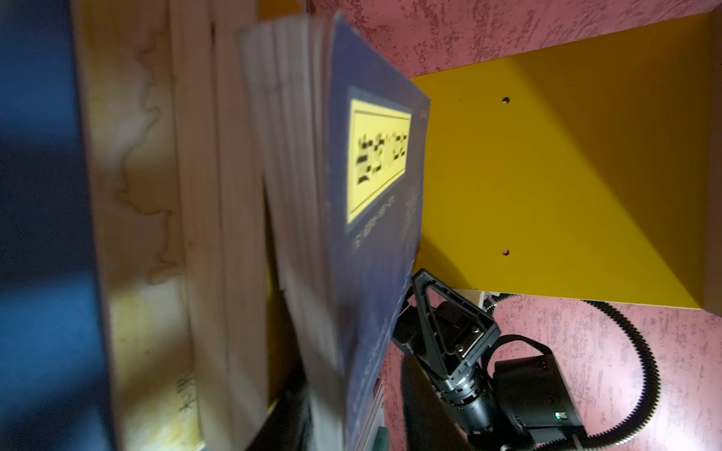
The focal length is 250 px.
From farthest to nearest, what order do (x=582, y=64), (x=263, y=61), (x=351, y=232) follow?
1. (x=582, y=64)
2. (x=351, y=232)
3. (x=263, y=61)

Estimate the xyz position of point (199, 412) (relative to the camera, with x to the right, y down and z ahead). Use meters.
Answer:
(-0.055, 0.061, 0.088)

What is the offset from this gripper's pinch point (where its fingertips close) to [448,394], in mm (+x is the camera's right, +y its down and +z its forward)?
(93, 112, 165)

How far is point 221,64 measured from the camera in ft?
0.239

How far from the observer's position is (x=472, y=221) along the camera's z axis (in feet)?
0.826

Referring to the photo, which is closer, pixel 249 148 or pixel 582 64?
pixel 249 148

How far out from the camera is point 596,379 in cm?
57.8

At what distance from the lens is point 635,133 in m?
0.198

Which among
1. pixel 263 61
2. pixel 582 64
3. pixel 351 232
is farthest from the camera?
pixel 582 64

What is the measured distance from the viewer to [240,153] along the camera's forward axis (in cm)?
7.3

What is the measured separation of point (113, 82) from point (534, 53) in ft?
0.926

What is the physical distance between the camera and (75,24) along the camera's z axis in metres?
0.062

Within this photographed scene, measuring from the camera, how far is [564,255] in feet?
0.736

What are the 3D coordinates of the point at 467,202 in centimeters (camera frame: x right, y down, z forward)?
(10.9, -2.0, 25.2)

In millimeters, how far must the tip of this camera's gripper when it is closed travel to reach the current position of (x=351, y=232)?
49

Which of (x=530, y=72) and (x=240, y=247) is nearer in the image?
(x=240, y=247)

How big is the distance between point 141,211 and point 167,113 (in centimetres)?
3.0

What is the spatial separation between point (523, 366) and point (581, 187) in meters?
0.176

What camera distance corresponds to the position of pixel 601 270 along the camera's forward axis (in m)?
0.214

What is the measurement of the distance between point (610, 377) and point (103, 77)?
0.882m

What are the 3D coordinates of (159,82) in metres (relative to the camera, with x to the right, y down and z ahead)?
(-0.061, -0.041, 0.077)

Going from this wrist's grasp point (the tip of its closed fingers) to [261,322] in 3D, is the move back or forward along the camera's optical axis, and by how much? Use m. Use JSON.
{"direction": "back", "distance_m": 0.020}

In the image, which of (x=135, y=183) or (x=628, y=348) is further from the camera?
(x=628, y=348)

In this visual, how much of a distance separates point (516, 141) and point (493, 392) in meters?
0.242

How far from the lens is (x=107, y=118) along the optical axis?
6.7cm

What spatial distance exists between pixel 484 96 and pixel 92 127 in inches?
10.50

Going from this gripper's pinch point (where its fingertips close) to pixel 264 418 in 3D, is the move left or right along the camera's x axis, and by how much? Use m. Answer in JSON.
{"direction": "left", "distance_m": 0.027}
